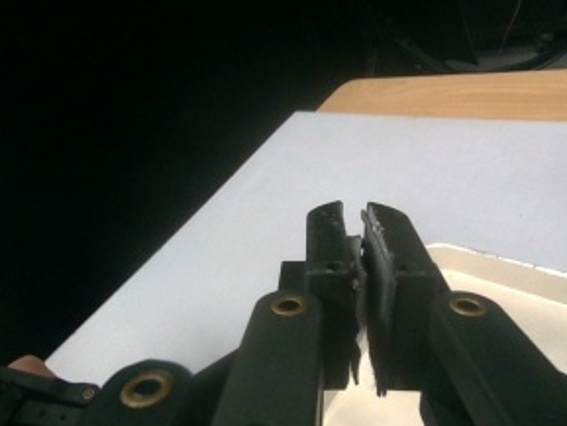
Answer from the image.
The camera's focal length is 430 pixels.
Compute the depth of the point at (532, 120) in camera coordinates. No need to be exact.
Answer:
352mm.
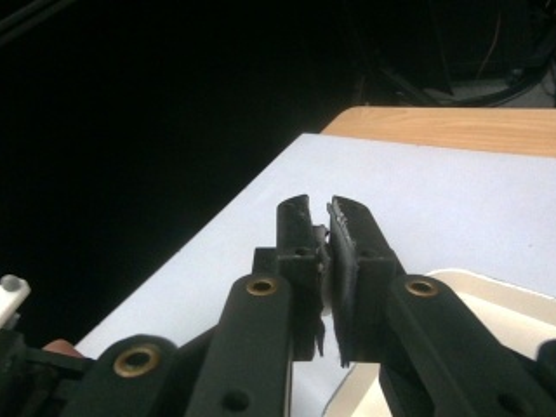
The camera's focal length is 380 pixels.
Compute the depth of the point at (44, 40) in camera coordinates. No need to be exact.
Answer:
859mm.
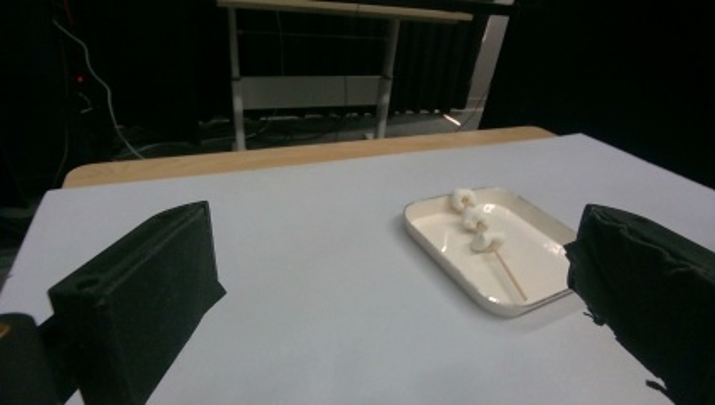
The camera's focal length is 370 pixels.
Compute the depth of the point at (511, 105) in camera coordinates. No need to be exact.
Answer:
1392mm.
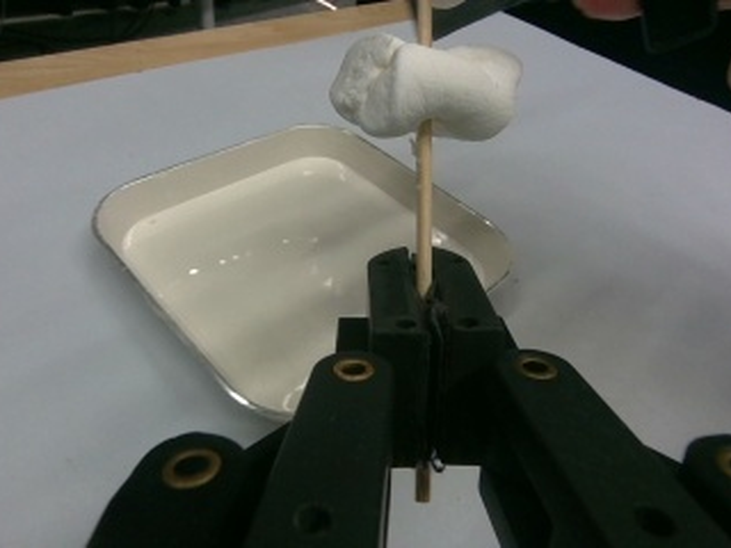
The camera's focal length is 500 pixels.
Compute the depth of the point at (30, 428) in camera coordinates. No need to be exact.
Answer:
166mm.
